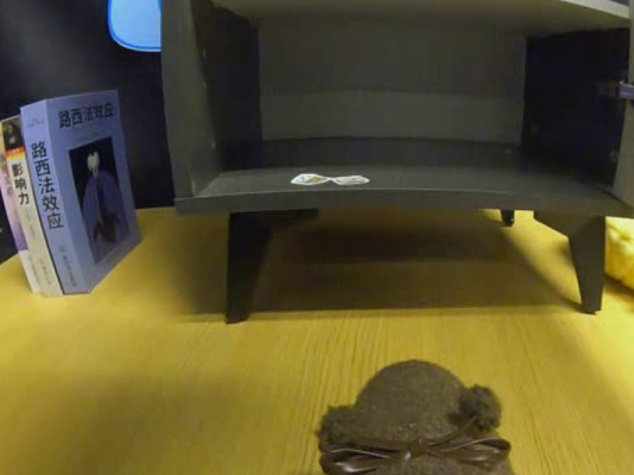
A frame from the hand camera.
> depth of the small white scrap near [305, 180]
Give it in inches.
~13.2 in
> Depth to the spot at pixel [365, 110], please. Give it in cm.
~54.0 cm
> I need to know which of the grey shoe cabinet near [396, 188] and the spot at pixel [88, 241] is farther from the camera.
the spot at pixel [88, 241]
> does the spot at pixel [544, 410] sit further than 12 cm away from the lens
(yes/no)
yes
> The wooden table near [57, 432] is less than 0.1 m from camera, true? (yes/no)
no
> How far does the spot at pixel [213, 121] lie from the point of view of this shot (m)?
~0.365 m
